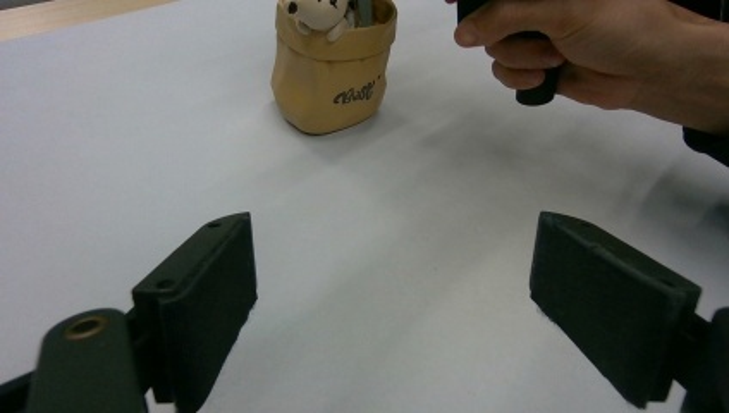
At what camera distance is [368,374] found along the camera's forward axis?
0.17 m

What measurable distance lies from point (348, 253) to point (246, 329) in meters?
0.07

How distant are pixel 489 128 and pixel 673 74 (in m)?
0.12

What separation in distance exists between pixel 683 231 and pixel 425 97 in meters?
0.21

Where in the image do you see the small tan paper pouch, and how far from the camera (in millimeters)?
[334, 73], 231 millimeters

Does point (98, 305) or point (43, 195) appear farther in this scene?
point (43, 195)

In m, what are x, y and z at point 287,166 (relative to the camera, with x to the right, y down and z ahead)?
(-0.050, -0.027, 0.249)

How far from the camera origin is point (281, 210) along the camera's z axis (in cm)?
22.6

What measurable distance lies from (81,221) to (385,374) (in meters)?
0.18

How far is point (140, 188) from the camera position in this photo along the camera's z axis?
0.729ft

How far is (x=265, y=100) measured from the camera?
288 millimetres

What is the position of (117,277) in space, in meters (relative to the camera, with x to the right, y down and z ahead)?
(-0.124, 0.036, 0.187)

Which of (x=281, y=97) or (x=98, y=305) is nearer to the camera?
(x=98, y=305)

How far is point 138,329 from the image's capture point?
0.07m

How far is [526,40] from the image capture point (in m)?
0.21

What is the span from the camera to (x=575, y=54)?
200 mm

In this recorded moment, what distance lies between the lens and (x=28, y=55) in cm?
28.4

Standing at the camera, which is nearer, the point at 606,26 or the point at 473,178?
the point at 606,26
